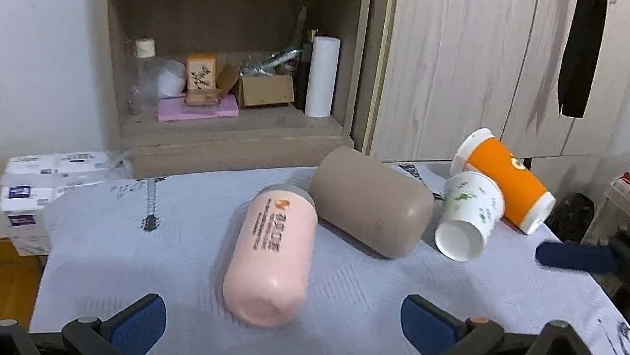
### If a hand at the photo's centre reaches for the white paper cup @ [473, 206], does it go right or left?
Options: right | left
right

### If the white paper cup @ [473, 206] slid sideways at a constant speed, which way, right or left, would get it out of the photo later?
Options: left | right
left

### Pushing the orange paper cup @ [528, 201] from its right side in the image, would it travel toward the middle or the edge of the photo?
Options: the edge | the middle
the middle

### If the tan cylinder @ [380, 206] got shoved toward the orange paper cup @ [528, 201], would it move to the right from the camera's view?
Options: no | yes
yes

